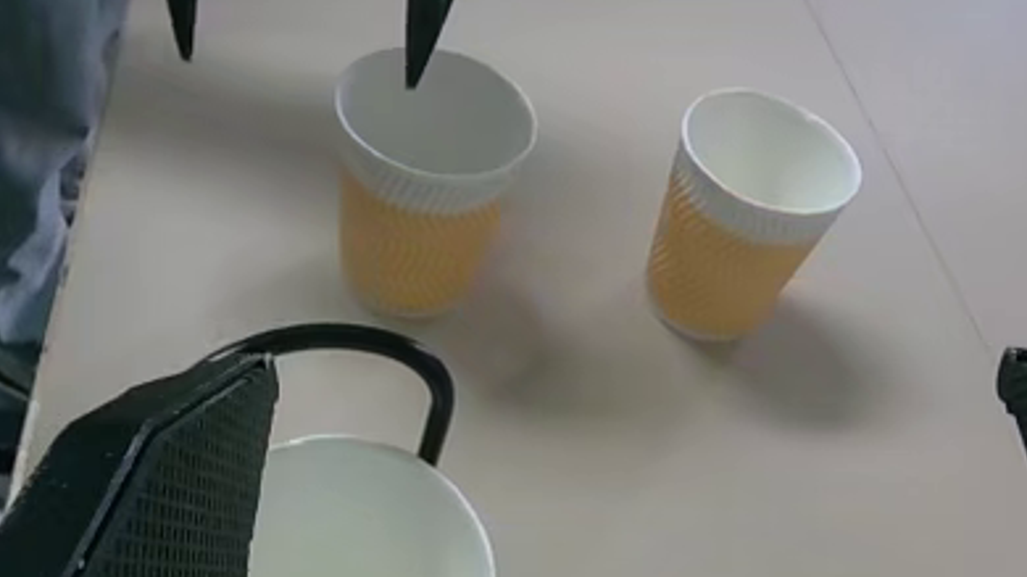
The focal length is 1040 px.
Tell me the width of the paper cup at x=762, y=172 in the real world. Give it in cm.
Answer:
6.1 centimetres.
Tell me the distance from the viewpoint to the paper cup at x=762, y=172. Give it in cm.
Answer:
43.8 centimetres.
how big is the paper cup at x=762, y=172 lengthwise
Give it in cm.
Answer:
10.2 centimetres.
